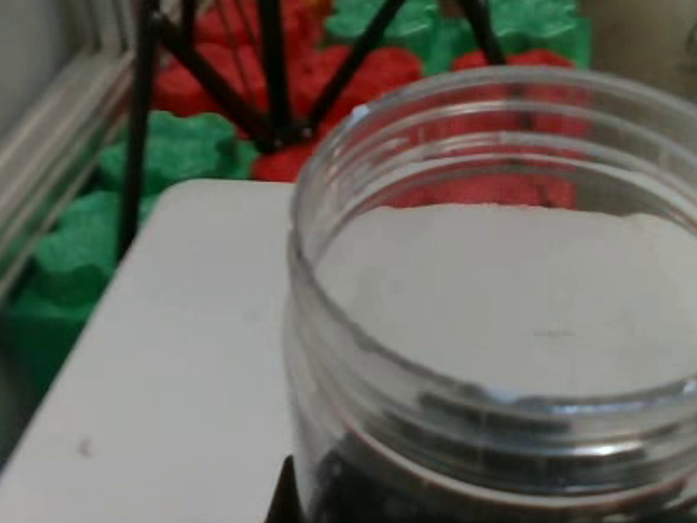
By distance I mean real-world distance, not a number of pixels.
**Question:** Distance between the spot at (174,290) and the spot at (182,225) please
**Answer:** 8.1 cm

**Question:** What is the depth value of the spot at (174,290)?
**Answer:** 71.0 cm

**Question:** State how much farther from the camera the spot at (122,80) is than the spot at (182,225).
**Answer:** 28.3 cm

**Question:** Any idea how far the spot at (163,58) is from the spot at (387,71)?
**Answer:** 24.5 cm

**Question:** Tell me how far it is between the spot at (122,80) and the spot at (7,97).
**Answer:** 13.5 cm

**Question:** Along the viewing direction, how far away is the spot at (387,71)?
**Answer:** 107.1 cm

